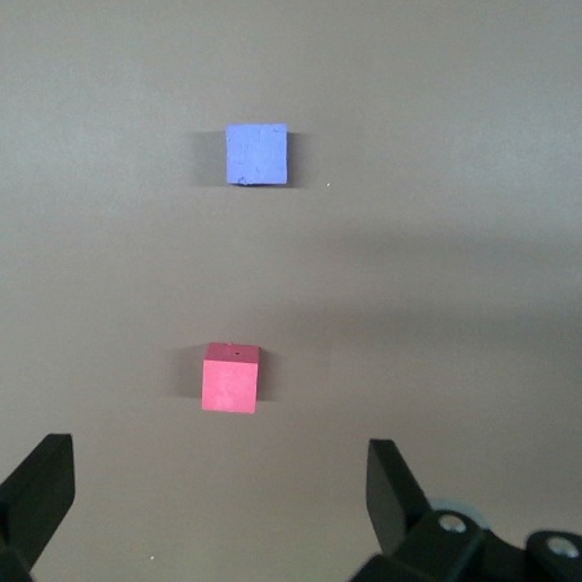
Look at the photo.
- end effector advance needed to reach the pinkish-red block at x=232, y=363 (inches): 14.9
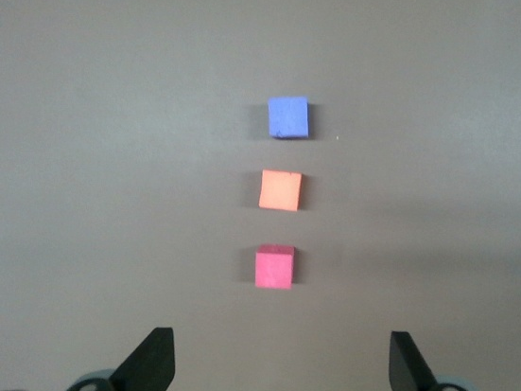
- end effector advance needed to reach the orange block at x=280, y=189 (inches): 17.3
